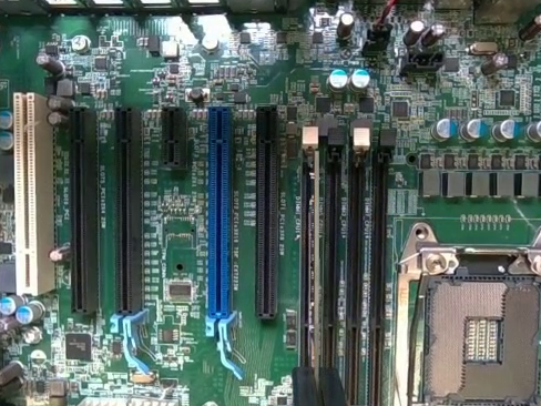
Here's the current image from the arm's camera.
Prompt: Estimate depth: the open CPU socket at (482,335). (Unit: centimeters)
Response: Close to 18.7 cm.

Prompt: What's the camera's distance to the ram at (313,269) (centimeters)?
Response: The depth is 19.0 cm.

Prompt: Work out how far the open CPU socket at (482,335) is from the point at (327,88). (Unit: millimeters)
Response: Roughly 128 mm in a straight line.

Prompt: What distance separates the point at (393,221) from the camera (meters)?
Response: Depth: 0.190 m.

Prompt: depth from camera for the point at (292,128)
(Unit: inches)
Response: About 7.6 in from the camera.

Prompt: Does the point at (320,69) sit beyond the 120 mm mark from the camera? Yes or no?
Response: Yes.

